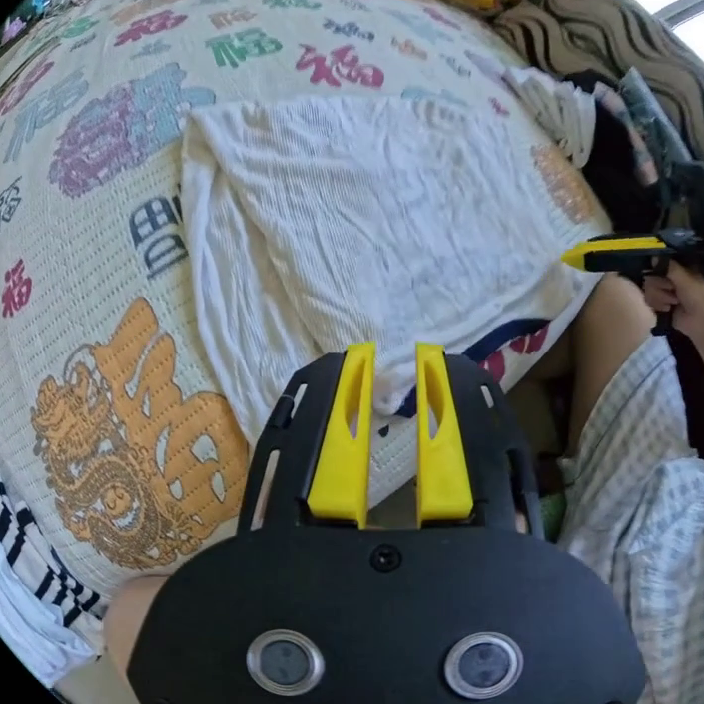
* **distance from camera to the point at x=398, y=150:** 10 inches
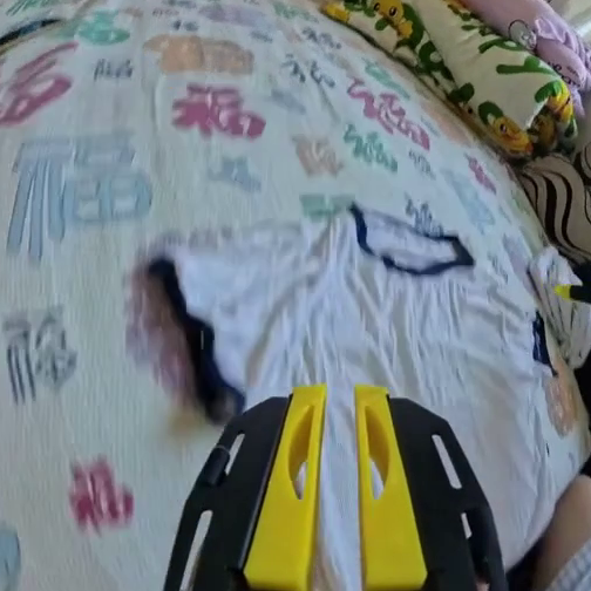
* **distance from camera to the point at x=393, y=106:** 29 inches
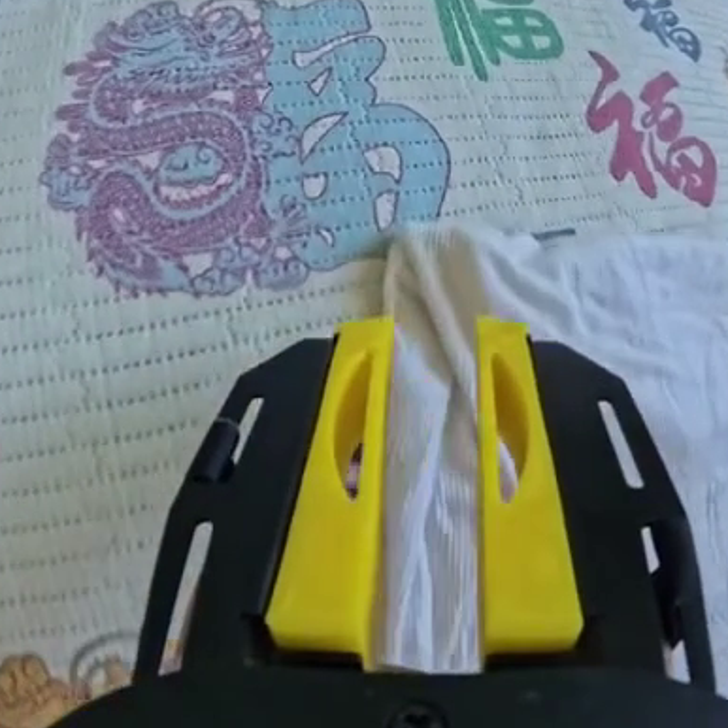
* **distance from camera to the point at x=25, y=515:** 8 inches
